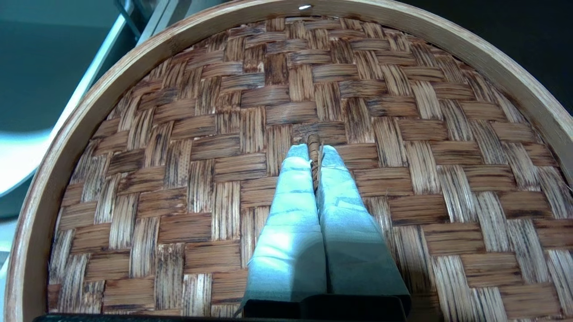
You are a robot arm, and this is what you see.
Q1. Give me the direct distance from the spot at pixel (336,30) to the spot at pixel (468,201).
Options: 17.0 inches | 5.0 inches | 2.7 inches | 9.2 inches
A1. 5.0 inches

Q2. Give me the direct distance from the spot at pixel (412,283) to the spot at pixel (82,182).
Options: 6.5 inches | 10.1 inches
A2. 6.5 inches

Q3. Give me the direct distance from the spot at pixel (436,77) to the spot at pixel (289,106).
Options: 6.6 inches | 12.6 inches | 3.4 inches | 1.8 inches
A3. 3.4 inches

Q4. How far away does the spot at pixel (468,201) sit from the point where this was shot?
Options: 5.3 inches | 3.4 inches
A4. 5.3 inches

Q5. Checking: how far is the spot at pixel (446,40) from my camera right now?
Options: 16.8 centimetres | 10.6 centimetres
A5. 16.8 centimetres

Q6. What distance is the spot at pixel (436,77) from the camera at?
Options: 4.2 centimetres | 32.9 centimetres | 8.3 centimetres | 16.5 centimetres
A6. 16.5 centimetres

